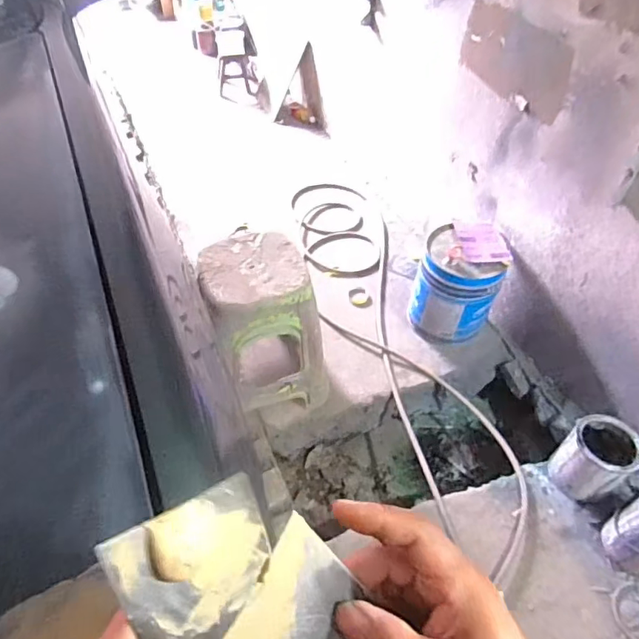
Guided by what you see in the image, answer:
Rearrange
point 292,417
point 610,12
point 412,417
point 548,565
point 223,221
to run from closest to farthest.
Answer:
1. point 610,12
2. point 548,565
3. point 292,417
4. point 412,417
5. point 223,221

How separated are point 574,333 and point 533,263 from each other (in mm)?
270

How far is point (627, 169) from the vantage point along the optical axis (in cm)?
134.6

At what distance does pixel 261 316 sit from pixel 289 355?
23.69 inches

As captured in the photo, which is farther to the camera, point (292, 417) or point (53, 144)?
point (292, 417)

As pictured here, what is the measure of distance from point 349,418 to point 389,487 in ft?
0.933

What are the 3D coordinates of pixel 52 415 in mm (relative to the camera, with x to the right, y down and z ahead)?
(-250, 90, 449)

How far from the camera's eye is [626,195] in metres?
1.380

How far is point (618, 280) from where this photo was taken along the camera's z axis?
1.500 m

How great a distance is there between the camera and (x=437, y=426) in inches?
75.75

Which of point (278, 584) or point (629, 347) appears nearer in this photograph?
point (278, 584)

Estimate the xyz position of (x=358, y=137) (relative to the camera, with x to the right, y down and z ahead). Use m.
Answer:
(0.183, -0.926, 2.611)

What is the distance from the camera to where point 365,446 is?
184.3 cm

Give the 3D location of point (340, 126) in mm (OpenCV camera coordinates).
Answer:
(97, -1022, 2708)

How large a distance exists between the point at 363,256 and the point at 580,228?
85.8cm

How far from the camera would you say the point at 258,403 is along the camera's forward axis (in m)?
1.539

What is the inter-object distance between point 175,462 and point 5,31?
3.016 ft

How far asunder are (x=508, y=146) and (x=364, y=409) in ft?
3.184

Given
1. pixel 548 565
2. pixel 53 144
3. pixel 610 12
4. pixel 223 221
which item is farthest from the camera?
pixel 223 221

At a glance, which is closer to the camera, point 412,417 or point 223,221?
point 412,417

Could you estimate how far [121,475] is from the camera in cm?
43.6

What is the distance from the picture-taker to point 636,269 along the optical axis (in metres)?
1.439

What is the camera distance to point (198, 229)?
2.359 metres
